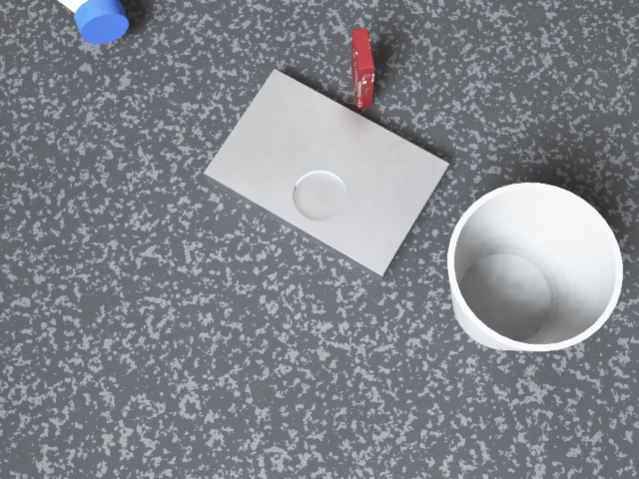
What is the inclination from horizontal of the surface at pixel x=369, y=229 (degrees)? 0°.
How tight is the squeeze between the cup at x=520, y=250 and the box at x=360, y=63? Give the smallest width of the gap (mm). 106 millimeters.
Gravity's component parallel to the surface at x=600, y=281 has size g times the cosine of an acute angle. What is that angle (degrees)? 9°.
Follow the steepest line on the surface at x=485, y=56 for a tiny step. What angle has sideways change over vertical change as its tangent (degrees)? 90°.
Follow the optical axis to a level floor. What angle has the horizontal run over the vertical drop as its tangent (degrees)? 16°.
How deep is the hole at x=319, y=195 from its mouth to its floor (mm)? 4 millimeters.
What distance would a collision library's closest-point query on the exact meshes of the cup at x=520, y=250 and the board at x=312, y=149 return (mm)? 34 millimeters.
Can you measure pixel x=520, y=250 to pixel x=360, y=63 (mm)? 144 millimeters.
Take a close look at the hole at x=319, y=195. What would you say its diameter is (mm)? 32 millimeters.
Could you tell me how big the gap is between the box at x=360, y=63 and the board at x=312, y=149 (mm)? 7 millimeters.
